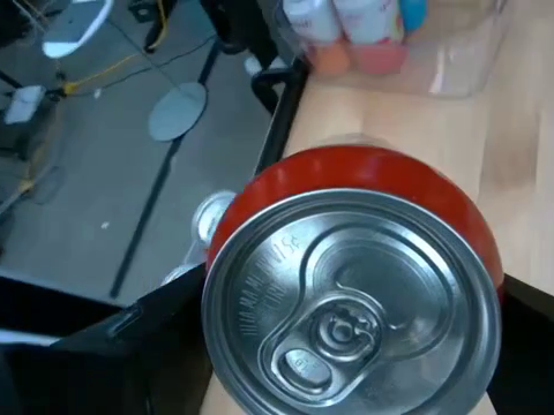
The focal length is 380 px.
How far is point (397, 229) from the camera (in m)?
0.067
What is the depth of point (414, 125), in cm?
43.0
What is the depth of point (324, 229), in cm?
6.9
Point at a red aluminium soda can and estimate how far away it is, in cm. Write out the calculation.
Location: (353, 306)
Opposite edges: (207, 279), (502, 279)
Size in the image = 502 - 207 = 295 px
True size: about 5.7 cm
Distance = focal length * true size / size in the image = 380 * 5.7 / 295 = 7.3 cm
